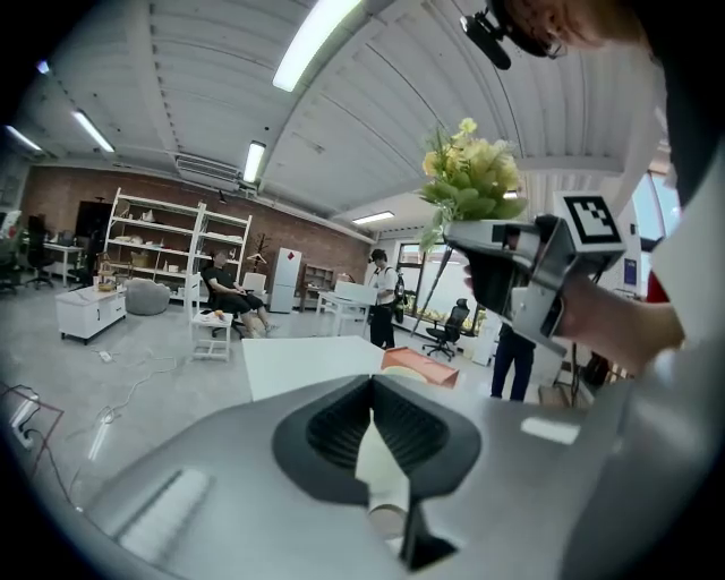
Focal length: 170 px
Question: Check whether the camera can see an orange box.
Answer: Yes.

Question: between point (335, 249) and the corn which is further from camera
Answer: No corn in view.

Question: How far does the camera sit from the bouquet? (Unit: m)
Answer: 0.16 meters.

